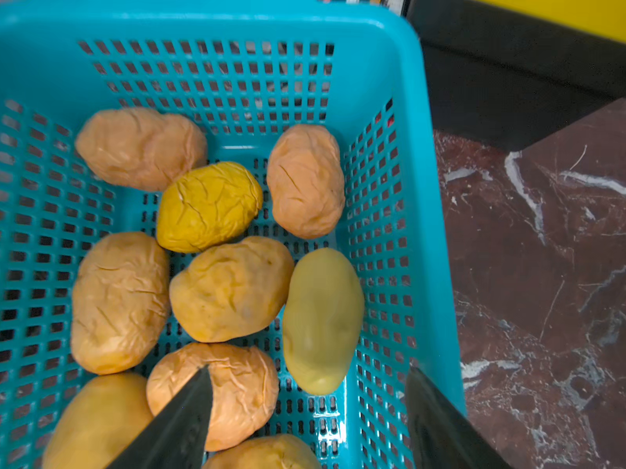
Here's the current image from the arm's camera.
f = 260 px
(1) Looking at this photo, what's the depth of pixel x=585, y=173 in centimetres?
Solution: 27.5
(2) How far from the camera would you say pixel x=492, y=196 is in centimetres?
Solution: 26.5
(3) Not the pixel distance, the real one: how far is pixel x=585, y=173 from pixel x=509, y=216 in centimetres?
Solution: 9.6
